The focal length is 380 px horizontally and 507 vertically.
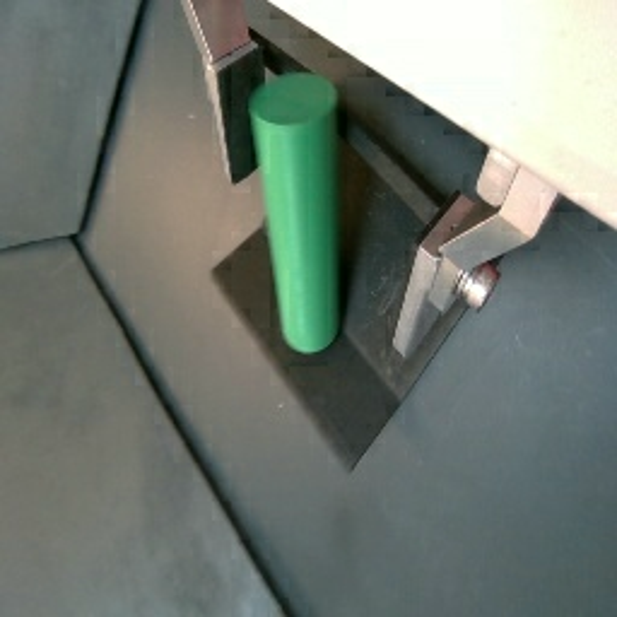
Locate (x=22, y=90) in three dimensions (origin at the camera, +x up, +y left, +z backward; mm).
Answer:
(133, 227, -304)

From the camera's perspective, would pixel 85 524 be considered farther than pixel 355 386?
Yes

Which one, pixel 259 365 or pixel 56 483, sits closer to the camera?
pixel 259 365

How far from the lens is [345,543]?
0.24 metres

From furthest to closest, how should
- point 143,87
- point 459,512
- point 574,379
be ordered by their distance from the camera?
point 143,87, point 459,512, point 574,379

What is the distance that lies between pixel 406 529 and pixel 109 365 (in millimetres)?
257

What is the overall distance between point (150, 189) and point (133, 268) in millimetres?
57

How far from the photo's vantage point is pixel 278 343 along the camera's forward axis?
8.44 inches

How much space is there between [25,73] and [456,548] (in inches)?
15.74

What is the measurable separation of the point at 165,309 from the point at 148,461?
9.2 cm

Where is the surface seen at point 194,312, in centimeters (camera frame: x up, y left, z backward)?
(-0.2, 8.4, -29.3)

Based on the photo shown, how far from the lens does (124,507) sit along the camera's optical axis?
28.4cm

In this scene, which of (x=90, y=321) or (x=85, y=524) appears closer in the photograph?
(x=85, y=524)

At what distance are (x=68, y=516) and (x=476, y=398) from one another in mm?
293

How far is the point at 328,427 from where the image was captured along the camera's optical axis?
0.20 meters

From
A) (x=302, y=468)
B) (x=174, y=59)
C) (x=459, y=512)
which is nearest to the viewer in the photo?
(x=459, y=512)

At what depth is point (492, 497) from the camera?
7.55 inches

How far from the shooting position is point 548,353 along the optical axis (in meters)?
0.17

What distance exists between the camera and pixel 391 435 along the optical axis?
0.715 feet

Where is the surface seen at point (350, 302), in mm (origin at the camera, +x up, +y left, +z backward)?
(3, -28, -216)

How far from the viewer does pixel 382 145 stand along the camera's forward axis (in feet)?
0.50

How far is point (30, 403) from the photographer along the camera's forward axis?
312mm

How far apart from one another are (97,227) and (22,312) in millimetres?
88
